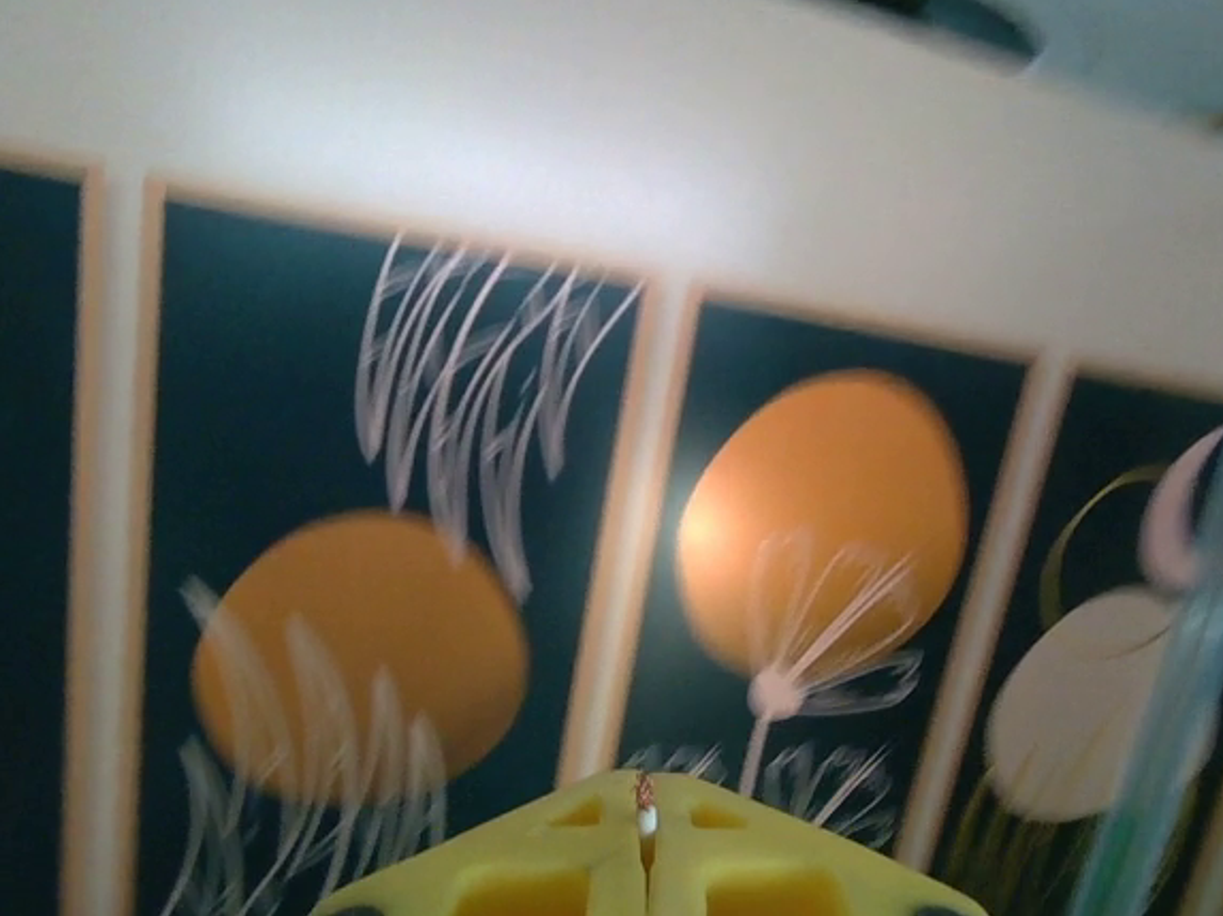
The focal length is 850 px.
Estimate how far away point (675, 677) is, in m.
0.691
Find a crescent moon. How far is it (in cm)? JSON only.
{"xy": [1170, 564], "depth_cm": 81.9}
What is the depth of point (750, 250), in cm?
61.2
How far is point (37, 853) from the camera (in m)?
0.579
